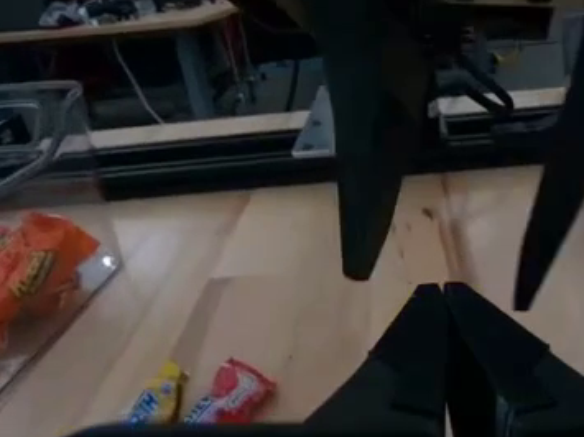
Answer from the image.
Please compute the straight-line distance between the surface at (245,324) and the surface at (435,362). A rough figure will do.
Around 21 centimetres

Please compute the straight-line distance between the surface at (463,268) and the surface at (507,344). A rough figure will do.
Around 21 centimetres

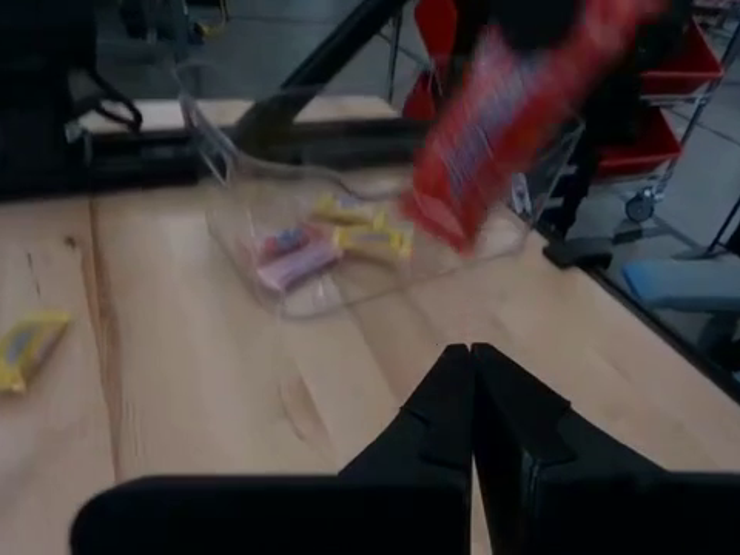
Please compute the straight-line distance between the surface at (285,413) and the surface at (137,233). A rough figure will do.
Around 19 centimetres

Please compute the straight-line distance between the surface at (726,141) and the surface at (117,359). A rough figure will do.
Around 430 centimetres

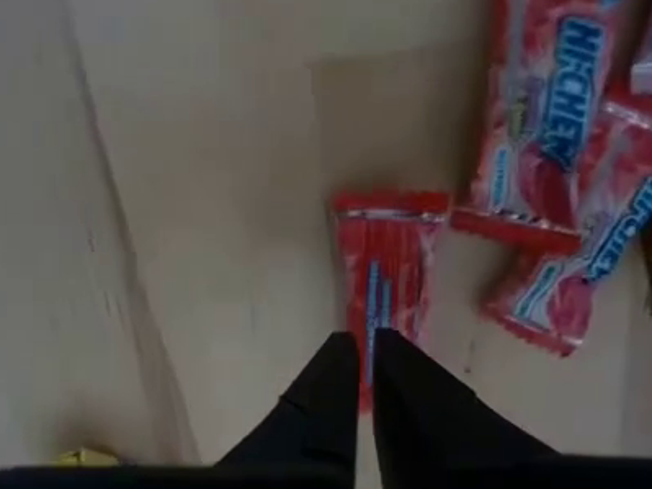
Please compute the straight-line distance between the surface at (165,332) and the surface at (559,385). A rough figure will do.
Around 11 centimetres

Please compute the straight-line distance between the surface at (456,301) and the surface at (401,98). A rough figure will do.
Around 5 centimetres

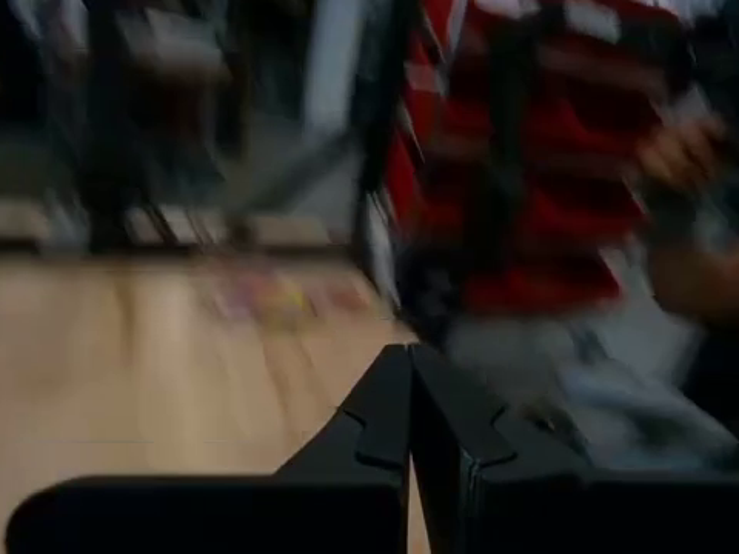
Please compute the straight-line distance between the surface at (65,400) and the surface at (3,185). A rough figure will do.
Around 321 centimetres

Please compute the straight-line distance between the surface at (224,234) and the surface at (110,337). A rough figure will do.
Around 27 centimetres

